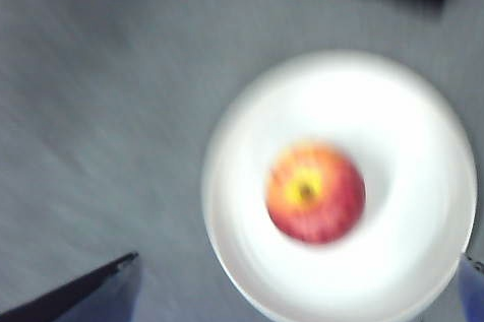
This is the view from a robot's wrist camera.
Distance of the apple located at (x=314, y=190) from the gripper fingertips (metres)? Tell me briefly. The apple located at (x=314, y=190) is 0.175 m away.
